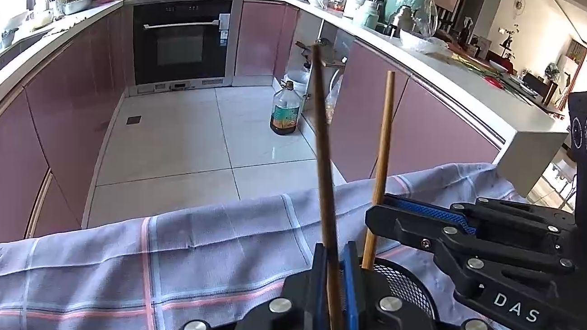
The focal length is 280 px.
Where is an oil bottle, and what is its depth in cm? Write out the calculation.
Pixel: (286, 109)
Edges: (280, 135), (292, 82)
Size in pixels = sqrt((292 - 280)^2 + (135 - 82)^2) = 54 px
Real size ≈ 33.9 cm
Distance from the camera = focal length * real size / size in pixels = 280 * 33.9 / 54 = 175.8 cm
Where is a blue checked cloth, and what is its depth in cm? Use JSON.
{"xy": [107, 272], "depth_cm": 19.2}
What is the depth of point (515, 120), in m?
0.63
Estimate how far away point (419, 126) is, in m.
0.88
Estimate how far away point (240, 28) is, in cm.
176.6
